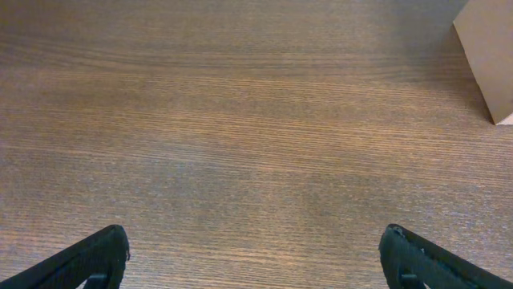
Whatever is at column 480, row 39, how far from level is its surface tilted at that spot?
88°.
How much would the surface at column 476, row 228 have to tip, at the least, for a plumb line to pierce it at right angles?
0°.
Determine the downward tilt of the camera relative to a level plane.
62°.
